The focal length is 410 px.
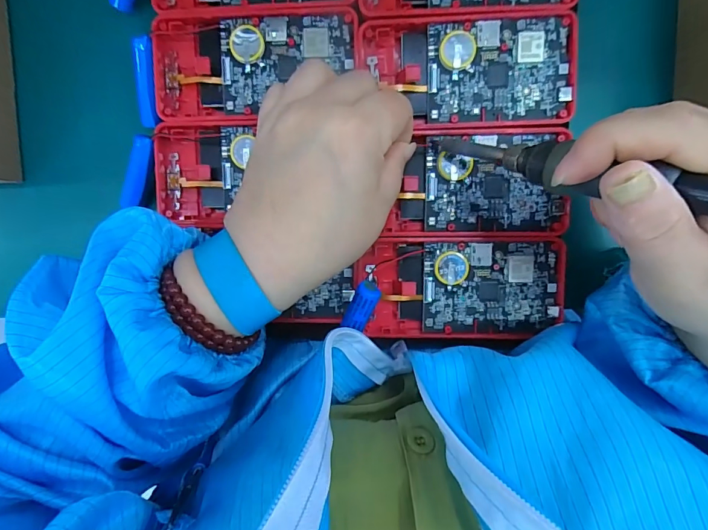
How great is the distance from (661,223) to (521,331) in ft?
0.410

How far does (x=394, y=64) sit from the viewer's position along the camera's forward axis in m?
0.246

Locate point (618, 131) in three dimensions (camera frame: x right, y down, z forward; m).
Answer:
(0.094, -0.048, 0.147)

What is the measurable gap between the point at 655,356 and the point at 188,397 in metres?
0.234

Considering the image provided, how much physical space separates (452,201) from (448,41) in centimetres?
9.1

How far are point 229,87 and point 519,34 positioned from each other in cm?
17.2

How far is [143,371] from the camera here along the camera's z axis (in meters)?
0.159

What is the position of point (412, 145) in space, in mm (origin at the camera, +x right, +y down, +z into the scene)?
(33, -69, 235)

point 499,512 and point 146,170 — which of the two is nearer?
point 499,512

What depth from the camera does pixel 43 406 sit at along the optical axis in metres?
0.172

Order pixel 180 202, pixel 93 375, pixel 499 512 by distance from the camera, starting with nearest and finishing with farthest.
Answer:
pixel 499 512 < pixel 93 375 < pixel 180 202

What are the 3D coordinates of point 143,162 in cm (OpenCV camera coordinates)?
(-13.2, -6.4, 25.3)

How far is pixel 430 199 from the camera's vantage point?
0.247 meters

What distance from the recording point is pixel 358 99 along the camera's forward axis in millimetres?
192

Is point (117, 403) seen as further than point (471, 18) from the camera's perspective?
No

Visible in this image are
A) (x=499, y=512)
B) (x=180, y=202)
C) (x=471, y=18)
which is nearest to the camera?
(x=499, y=512)

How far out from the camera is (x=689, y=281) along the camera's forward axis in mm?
150

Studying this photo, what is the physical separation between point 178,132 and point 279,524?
222 millimetres

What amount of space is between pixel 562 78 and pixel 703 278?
5.65 inches

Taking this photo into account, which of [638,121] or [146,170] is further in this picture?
[146,170]

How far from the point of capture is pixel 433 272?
0.249 m

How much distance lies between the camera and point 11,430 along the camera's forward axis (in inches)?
7.16

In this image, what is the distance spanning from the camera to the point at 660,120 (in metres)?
0.142
